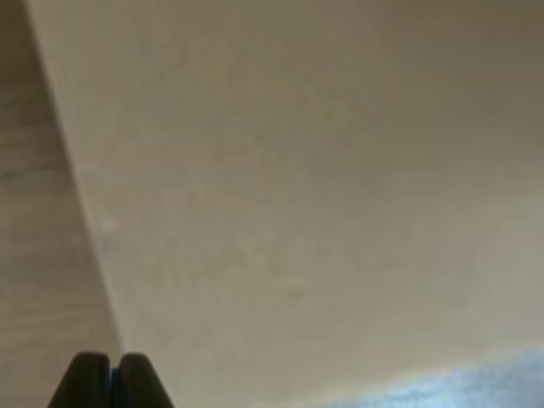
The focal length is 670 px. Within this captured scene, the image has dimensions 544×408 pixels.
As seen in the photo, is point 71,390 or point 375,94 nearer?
point 71,390

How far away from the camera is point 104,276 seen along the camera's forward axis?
0.503 ft

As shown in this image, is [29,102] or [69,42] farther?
[29,102]

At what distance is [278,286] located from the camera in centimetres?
16.3

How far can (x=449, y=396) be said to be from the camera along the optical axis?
35.2 centimetres

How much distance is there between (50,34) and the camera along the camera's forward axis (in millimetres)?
141

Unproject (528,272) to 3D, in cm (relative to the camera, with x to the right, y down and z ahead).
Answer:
(5.8, 1.5, 17.5)

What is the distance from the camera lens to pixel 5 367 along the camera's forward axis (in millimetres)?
286

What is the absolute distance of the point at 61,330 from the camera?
286mm

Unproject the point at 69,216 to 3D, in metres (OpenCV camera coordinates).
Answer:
(-0.083, 0.006, 0.268)

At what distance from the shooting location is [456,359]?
0.176m

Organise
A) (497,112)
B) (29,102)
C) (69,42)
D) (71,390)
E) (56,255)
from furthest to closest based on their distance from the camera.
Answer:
(56,255)
(29,102)
(497,112)
(69,42)
(71,390)

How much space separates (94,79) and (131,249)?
0.131 ft

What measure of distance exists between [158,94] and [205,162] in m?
0.019

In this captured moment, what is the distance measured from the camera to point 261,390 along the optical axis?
0.547 ft

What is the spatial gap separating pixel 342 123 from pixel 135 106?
4.7 centimetres

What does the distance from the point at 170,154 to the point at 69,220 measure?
13.3cm

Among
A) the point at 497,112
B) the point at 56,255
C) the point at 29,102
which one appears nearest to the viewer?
the point at 497,112

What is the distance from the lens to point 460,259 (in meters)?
0.171

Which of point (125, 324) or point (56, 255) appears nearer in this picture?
point (125, 324)

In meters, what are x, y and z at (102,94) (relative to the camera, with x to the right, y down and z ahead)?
(-0.038, -0.024, 0.146)

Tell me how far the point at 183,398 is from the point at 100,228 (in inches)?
1.79

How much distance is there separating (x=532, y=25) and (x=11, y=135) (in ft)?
0.594
